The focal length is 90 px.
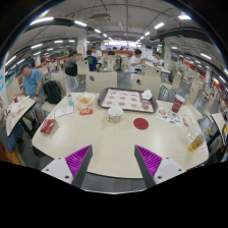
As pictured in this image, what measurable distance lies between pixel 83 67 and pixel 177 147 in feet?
8.101

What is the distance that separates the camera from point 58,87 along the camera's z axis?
46.31 inches

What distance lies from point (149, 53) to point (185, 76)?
4046 mm

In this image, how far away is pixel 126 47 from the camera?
19.471 ft

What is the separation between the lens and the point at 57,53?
479.2cm

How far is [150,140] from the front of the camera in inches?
15.92

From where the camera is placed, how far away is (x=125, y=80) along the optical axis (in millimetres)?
3411

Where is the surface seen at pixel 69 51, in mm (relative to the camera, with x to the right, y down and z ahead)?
(-3552, -4924, 5015)

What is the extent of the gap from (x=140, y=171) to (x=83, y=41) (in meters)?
7.792

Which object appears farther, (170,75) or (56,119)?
(170,75)

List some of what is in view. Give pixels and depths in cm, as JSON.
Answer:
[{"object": "pale label", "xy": [70, 103], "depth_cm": 59.3}]

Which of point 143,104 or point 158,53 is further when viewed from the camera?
point 158,53

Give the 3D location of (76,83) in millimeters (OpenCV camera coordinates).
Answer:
(-1391, -1128, 2940)

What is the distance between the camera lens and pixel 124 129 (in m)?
0.458

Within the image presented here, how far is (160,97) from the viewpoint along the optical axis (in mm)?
2490

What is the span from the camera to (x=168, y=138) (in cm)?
40.7

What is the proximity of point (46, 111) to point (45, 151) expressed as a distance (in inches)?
41.37

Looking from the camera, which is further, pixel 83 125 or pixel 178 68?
pixel 178 68
